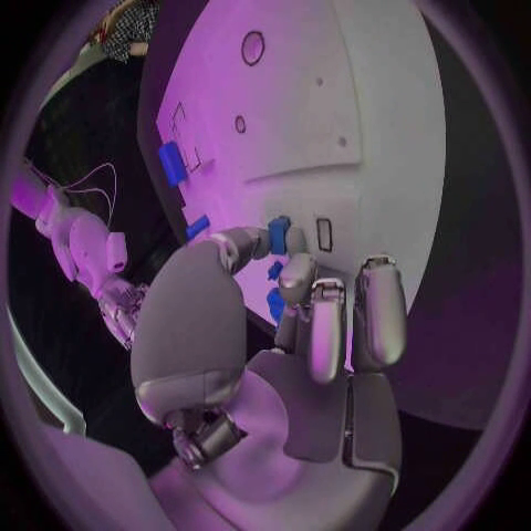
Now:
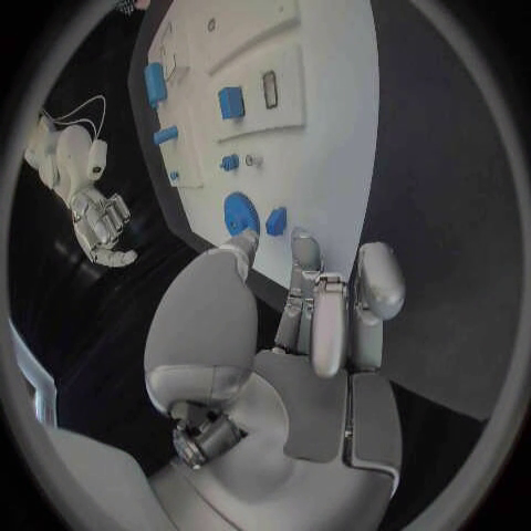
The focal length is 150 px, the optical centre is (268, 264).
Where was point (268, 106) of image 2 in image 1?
[321, 248]
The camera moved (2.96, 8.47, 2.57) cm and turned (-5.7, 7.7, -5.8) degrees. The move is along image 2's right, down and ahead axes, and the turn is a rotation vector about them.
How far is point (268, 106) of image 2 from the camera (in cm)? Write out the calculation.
Same point in image 1: (321, 248)
Lens distortion: small
Without the rotation = (321, 248) rotated by (5.7, -7.7, 5.8) degrees = (302, 238)
Parallax in y = 238 - 106 = 132 px
Pixels from centre = 238 - 264 = -26 px
Depth = (focal length * move down - pixels from centre * move ahead) / parallax = (150 * 8.47 - (-26) * 2.57) / 132 = (1270.5 - (-66.82)) / 132 = 1337.32 / 132 = 10.1 cm
